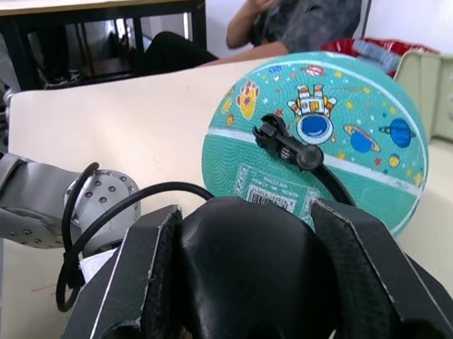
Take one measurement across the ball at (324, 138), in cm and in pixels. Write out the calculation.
Actual size ~ 15.0 cm
Edges: (219, 106), (427, 169)
Size in the image = sqrt((427 - 219)**2 + (169 - 106)**2) = 217 px
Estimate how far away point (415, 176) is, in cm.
23.0
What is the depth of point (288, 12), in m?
1.094
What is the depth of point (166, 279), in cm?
7.4
